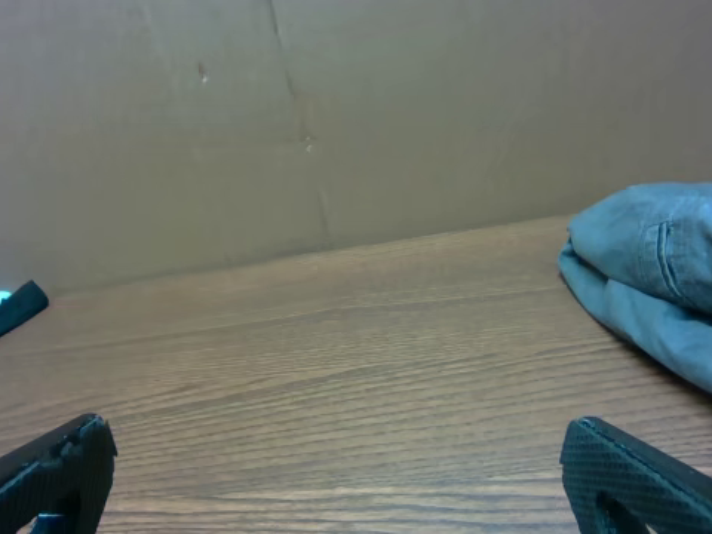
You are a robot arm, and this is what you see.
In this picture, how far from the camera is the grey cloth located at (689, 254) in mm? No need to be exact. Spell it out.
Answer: Three hundred eighteen millimetres
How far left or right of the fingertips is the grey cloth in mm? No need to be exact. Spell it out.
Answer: Right: two hundred thirty-three millimetres
